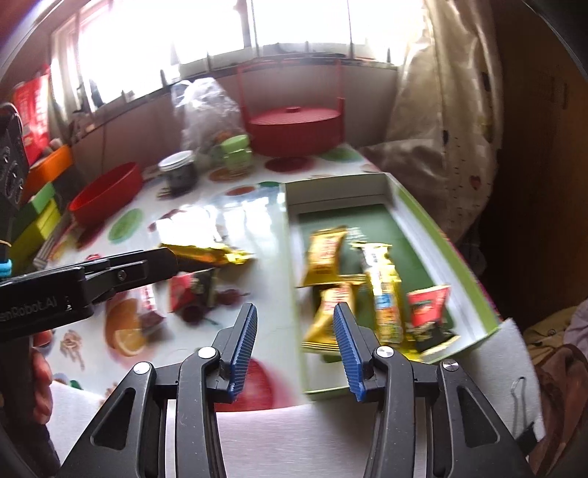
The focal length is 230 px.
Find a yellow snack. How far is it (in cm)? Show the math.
Pixel: (321, 256)
Opposite edges: (307, 253), (338, 259)
Size in the image = √((338 - 307)² + (259 - 253)²) = 32 px
True size ≈ 2.9 cm
Distance from the camera = focal length · true size / size in the image = 230 · 2.9 / 32 = 20.8 cm
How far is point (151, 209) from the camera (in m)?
0.348
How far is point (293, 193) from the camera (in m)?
0.288
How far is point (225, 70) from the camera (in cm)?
45.5
